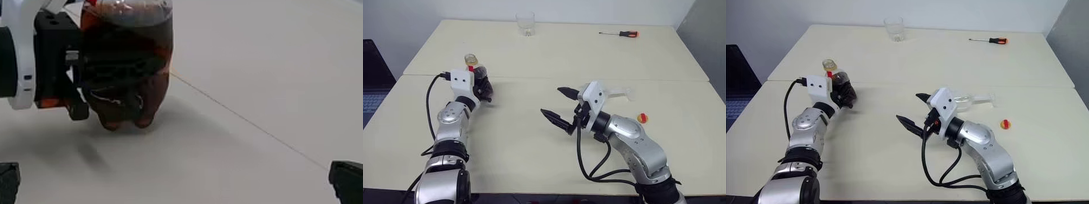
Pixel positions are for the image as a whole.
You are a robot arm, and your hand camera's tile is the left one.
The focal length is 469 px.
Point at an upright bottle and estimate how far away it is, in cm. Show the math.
Pixel: (125, 40)
Opposite edges: (81, 28), (173, 28)
Size in pixels = 173 - 81 = 92 px
True size ~ 7.0 cm
Distance from the camera = focal length * true size / size in pixels = 469 * 7.0 / 92 = 35.7 cm
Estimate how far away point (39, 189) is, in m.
0.323
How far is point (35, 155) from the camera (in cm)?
35.9
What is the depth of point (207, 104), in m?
0.430
